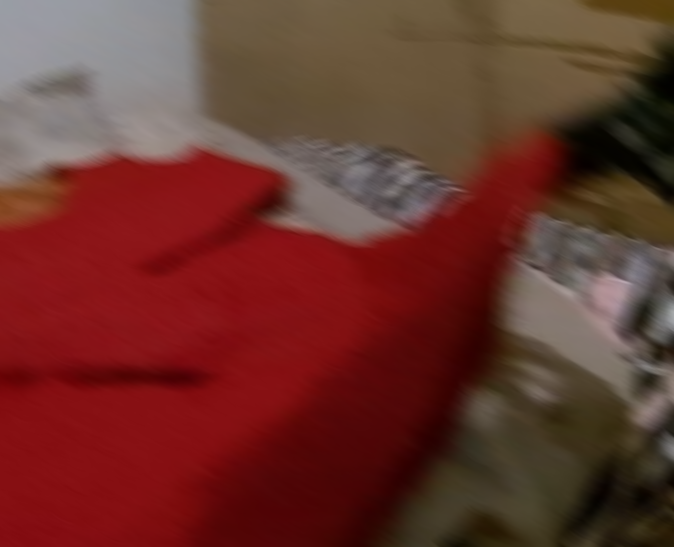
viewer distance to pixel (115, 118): 77.8cm
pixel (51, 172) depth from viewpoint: 61.1cm
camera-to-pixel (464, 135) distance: 104.2cm
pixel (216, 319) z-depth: 32.0cm
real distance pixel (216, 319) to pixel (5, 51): 135.7cm
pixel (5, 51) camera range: 136.1cm
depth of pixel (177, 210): 50.4cm
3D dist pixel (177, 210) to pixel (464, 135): 65.1cm
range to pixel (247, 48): 147.8cm
